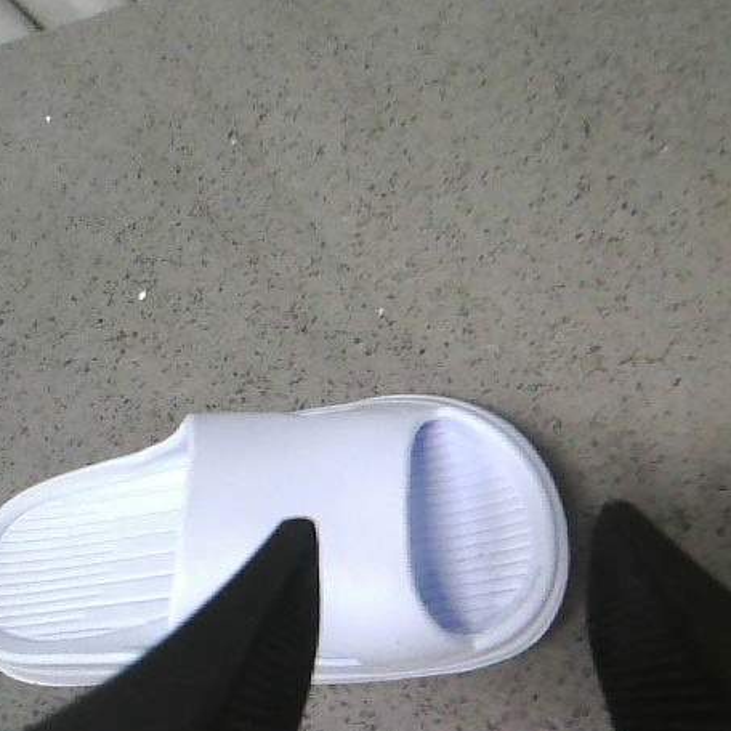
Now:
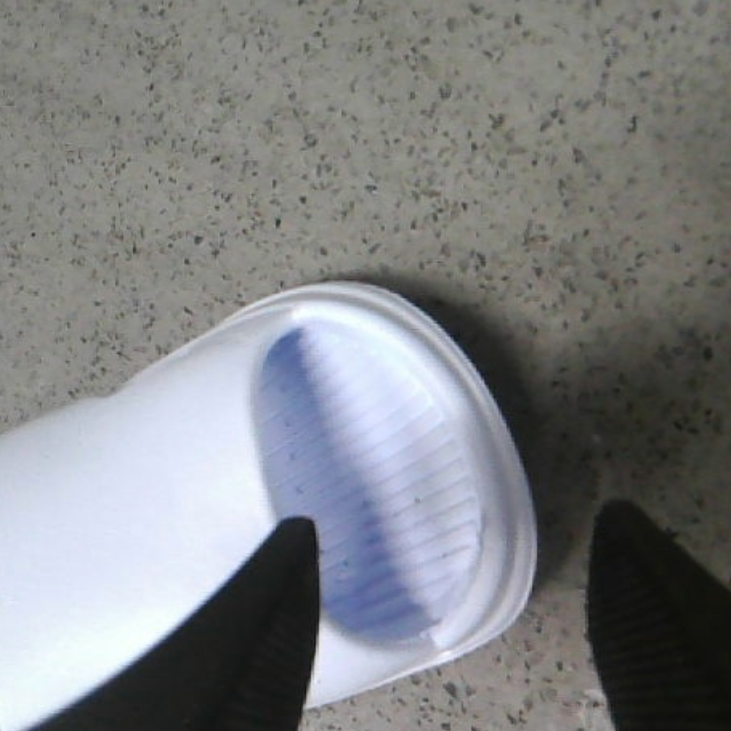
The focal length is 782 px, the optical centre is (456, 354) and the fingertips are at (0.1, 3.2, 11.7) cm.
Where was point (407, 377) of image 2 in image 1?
[504, 474]
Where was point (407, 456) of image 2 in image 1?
[483, 524]
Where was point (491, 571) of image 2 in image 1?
[530, 606]
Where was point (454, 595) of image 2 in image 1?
[494, 619]
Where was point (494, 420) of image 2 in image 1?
[559, 515]
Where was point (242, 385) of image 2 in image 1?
[400, 441]
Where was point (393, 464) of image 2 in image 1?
[469, 527]
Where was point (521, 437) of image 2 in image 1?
[571, 530]
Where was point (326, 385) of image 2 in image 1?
[438, 463]
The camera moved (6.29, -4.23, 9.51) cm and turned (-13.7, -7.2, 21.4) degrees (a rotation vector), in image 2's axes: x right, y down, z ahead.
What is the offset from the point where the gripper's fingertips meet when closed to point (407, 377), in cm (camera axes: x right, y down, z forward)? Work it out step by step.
Same point in image 1: (504, 474)
Lens distortion: small
Without the rotation = (504, 474) rotated by (13.7, 7.2, -21.4) degrees = (608, 246)
Parallax in x = 608 − 407 = 201 px
Pixels from centre = 608 − 456 = 152 px
Depth = (focal length × move right − pixels from centre × move ahead) ÷ parallax = (782 × 6.29 − 152 × 9.51) ÷ 201 = (4918.78 − 1445.52) ÷ 201 = 3473.26 ÷ 201 = 17.3 cm
Right of the camera = (x − centre x) × depth ÷ focal length = (407 − 456) × 17.3 ÷ 782 = -1.1 cm
Down from the camera = (y − centre y) × depth ÷ focal length = (377 − 354) × 17.3 ÷ 782 = 0.5 cm
From the fingertips = (right, down, depth) − fingertips = (-1.1, 0.5, 17.3) − (0.1, 3.2, 11.7) = (-1.2, -2.7, 5.6) cm
Would closing now pinch that exact spot? no
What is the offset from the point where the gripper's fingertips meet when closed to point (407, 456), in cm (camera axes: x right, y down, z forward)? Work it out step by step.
Same point in image 1: (483, 524)
Lens distortion: small
Without the rotation = (483, 524) rotated by (13.7, 7.2, -21.4) degrees = (605, 300)
Parallax in x = 605 − 407 = 198 px
Pixels from centre = 605 − 456 = 149 px
Depth = (focal length × move right − pixels from centre × move ahead) ÷ parallax = (782 × 6.29 − 149 × 9.51) ÷ 198 = (4918.78 − 1416.99) ÷ 198 = 3501.79 ÷ 198 = 17.7 cm
Right of the camera = (x − centre x) × depth ÷ focal length = (407 − 456) × 17.7 ÷ 782 = -1.1 cm
Down from the camera = (y − centre y) × depth ÷ focal length = (456 − 354) × 17.7 ÷ 782 = 2.3 cm
From the fingertips = (right, down, depth) − fingertips = (-1.1, 2.3, 17.7) − (0.1, 3.2, 11.7) = (-1.2, -0.9, 6.0) cm
Would closing now pinch that exact spot? no
